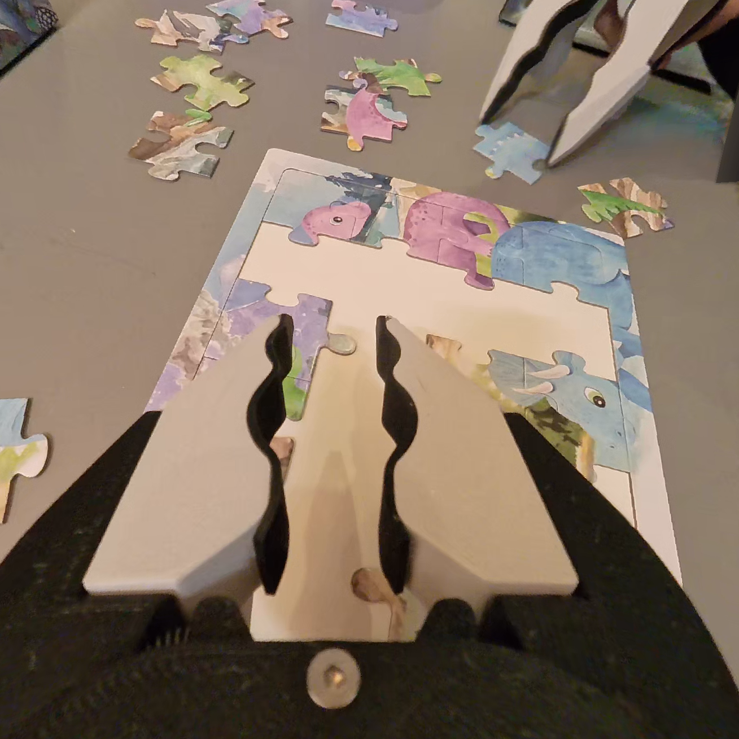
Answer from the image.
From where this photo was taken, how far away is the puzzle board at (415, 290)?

23.0 centimeters

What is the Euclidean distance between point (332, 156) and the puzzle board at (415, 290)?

10.7 centimeters

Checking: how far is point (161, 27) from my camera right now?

30.5 centimeters

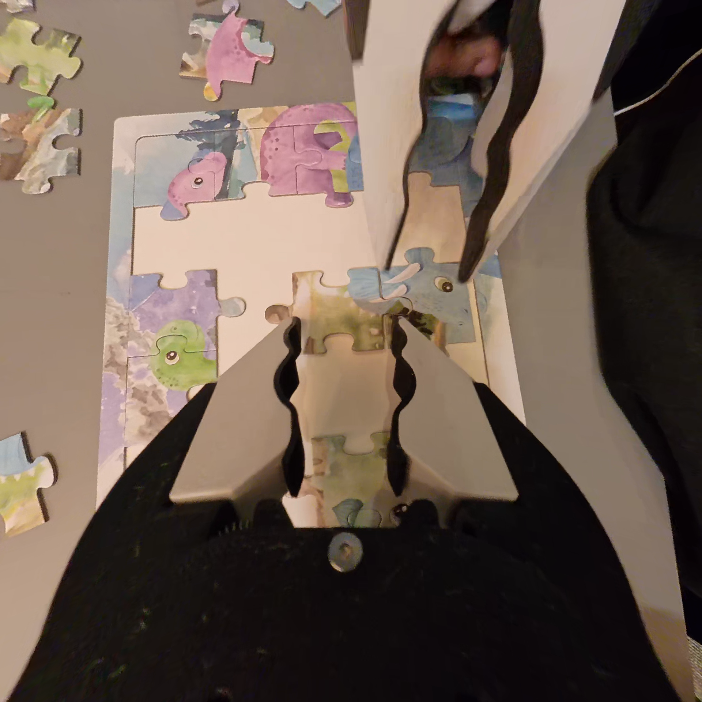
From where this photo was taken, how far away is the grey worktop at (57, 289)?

16.2 centimeters

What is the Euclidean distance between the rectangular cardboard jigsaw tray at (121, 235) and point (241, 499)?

17.8 centimeters

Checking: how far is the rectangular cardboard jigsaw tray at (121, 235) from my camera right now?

16.7 centimeters

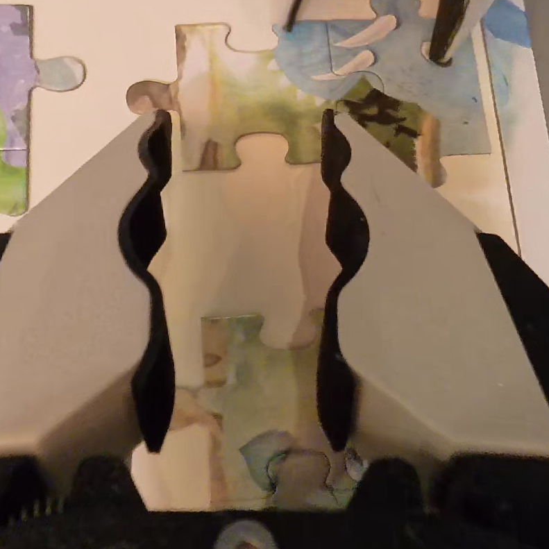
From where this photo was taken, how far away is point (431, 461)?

7.0 centimeters

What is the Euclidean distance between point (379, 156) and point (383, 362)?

5.2 centimeters

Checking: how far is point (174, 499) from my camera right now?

15.4 centimeters

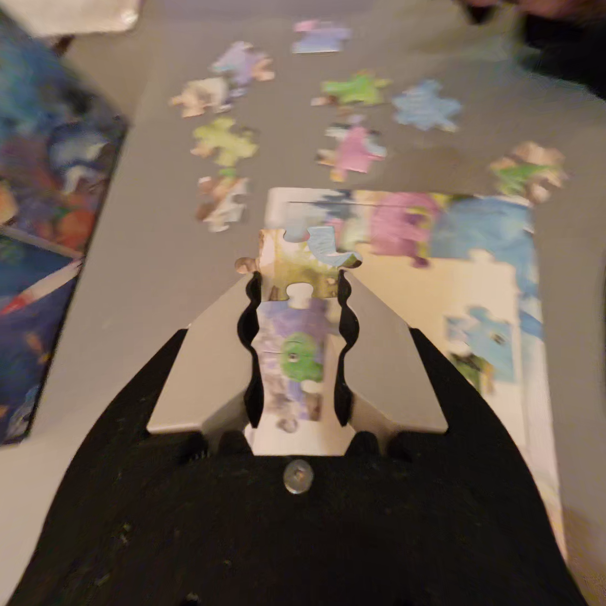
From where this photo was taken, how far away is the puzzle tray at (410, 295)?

20.0 centimeters

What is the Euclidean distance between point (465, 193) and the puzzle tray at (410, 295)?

10.4 centimeters

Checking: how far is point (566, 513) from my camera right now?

16.1 centimeters

